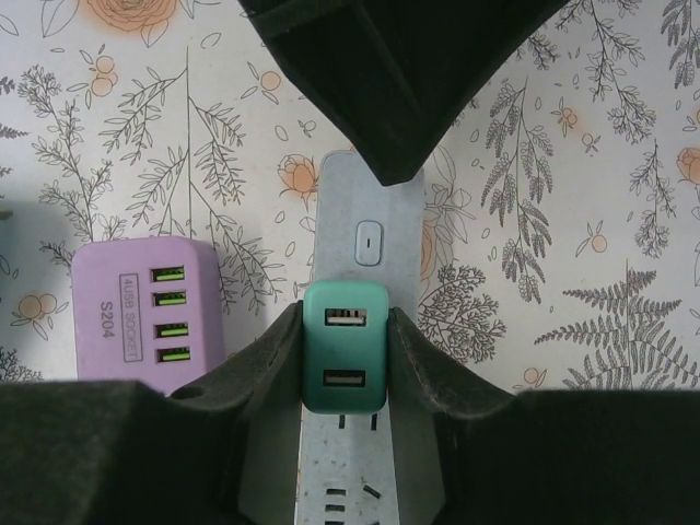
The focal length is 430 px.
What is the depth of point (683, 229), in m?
0.216
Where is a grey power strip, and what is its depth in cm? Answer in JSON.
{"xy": [368, 223], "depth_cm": 17.5}
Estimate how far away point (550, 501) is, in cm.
3.1
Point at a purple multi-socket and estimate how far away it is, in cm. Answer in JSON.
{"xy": [147, 305], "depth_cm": 16.5}
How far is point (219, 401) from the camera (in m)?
0.069
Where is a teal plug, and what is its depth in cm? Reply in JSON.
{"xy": [346, 312], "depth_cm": 12.9}
